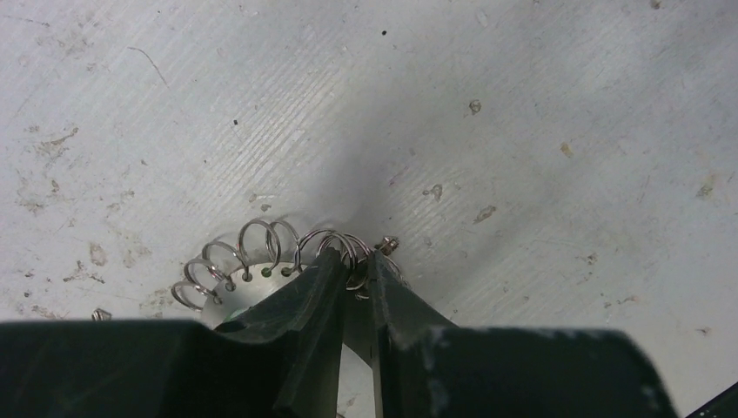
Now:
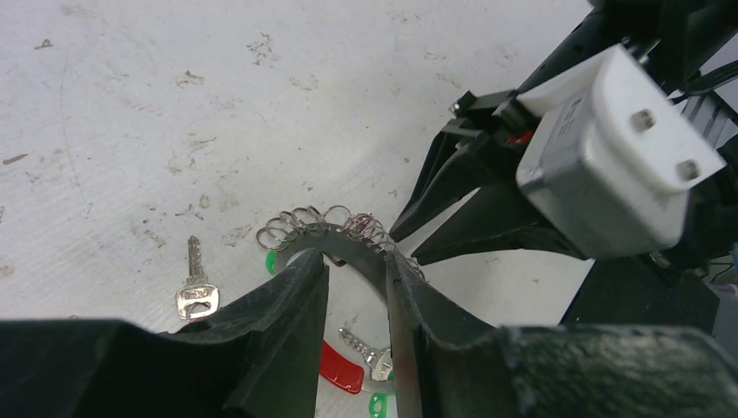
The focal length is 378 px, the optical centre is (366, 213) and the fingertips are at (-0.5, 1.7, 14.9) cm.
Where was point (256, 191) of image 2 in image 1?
[172, 224]
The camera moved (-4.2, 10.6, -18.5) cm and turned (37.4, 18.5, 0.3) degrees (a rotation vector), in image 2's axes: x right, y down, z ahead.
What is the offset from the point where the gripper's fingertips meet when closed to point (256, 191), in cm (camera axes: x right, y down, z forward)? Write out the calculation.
In image 1: (172, 224)
Lens distortion: small
Corrected for the turn = (172, 224) rotated by (-37.4, -18.5, -0.3) degrees = (-144, 587)
Disparity in x = -144 - 256 = -400 px
Pixels from centre = -144 - 366 = -510 px
Depth = (focal length · move right - pixels from centre · move ahead) / disparity = (378 · (-4.2) - (-510) · (-18.5)) / (-400) = (-1587.6 - 9435) / (-400) = -11022.6 / (-400) = 27.6 cm
Right of the camera = (x - centre x) · depth / focal length = (256 - 366) · 27.6 / 378 = -8.0 cm
Down from the camera = (y - centre y) · depth / focal length = (191 - 213) · 27.6 / 378 = -1.6 cm
Offset = (right, down, depth) - fingertips = (-8.0, -1.6, 27.6) - (-0.5, 1.7, 14.9) = (-7.5, -3.3, 12.7) cm
Would the fingertips close on that exact spot? no
